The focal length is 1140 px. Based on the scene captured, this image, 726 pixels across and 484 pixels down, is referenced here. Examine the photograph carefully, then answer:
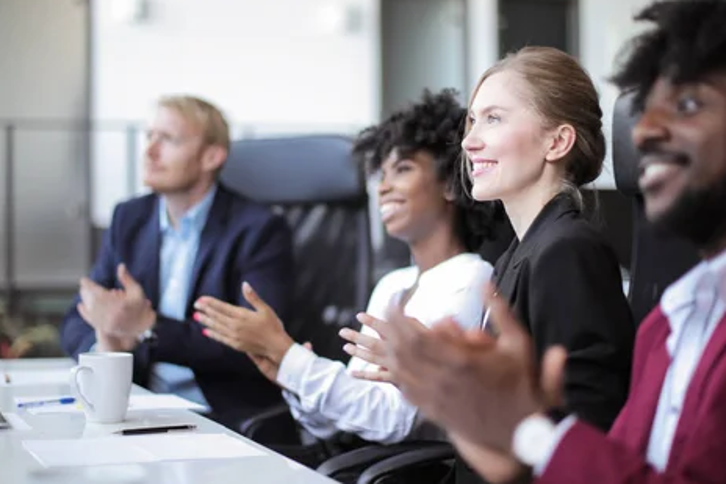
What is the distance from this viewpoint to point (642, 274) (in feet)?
7.34

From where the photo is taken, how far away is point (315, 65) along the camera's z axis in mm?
7643

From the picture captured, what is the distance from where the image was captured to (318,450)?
233 cm

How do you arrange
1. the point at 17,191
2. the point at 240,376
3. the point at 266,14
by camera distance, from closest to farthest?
the point at 240,376, the point at 17,191, the point at 266,14

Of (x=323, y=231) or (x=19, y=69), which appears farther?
(x=19, y=69)

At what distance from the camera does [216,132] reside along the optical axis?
3147 mm

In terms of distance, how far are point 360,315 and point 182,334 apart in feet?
3.84

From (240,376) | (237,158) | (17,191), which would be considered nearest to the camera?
(240,376)

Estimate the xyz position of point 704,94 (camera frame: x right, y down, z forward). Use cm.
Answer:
(32, -14, 106)

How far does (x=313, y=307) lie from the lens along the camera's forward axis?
10.7 ft

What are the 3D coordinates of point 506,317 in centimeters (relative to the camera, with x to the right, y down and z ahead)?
(12, 6, 98)

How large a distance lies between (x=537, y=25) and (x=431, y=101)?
5.92 meters

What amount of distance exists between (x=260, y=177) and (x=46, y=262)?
10.4 ft

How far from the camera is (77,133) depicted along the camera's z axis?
635 centimetres

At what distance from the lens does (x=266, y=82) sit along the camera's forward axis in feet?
24.8

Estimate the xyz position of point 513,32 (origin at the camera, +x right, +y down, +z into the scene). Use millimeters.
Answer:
(1076, -1494, 8100)

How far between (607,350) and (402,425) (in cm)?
67

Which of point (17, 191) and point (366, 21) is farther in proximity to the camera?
point (366, 21)

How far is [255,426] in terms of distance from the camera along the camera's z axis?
7.78 feet

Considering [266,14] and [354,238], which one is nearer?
[354,238]

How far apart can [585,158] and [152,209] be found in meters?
1.60

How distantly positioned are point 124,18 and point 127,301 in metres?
5.09

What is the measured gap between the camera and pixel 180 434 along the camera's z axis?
5.04ft
